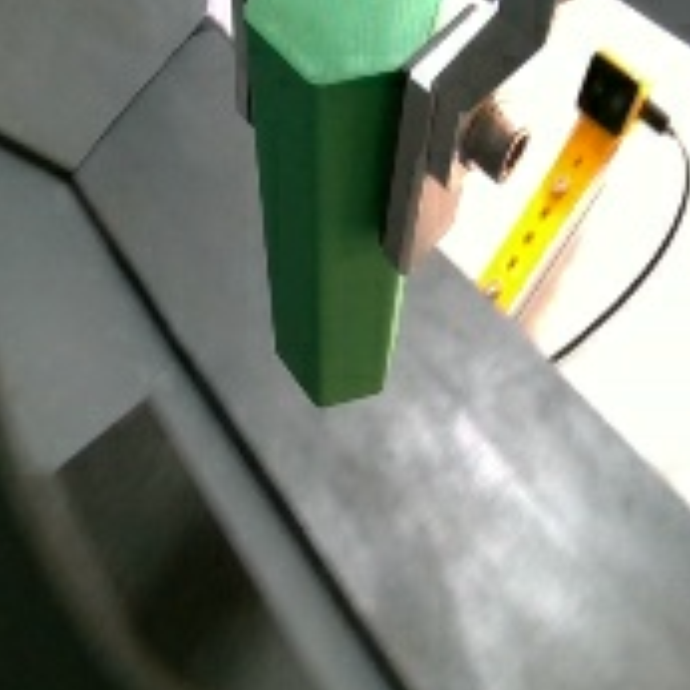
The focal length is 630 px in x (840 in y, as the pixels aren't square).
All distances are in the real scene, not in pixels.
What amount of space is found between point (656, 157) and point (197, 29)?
42.6 cm

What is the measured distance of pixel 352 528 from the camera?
346 millimetres

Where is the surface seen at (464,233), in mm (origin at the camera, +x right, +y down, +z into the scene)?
(108, -77, 576)

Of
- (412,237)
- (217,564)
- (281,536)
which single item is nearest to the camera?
(412,237)

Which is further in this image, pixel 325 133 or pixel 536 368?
pixel 536 368

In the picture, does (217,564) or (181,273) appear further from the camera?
(181,273)

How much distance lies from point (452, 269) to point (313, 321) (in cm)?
31.9

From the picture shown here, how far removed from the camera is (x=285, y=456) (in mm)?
360

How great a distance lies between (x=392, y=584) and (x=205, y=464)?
108 mm

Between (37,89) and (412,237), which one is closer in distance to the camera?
(412,237)

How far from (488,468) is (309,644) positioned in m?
0.14

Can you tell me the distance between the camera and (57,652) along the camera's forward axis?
111 mm

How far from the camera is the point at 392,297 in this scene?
161 mm

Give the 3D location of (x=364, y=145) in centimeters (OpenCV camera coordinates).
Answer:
(0.4, -2.9, 12.1)

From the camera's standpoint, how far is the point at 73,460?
22.3 cm

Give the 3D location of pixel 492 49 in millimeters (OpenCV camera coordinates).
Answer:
(23, -35, 99)

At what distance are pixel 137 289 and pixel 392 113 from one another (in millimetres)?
339

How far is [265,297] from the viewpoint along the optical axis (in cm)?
41.9

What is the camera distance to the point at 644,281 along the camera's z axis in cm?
49.2

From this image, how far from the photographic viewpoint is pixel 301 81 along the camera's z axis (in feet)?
0.37

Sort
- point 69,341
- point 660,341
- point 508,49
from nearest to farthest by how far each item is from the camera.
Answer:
1. point 508,49
2. point 69,341
3. point 660,341

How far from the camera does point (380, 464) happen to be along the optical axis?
36.9 cm

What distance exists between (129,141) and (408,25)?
41.4 centimetres
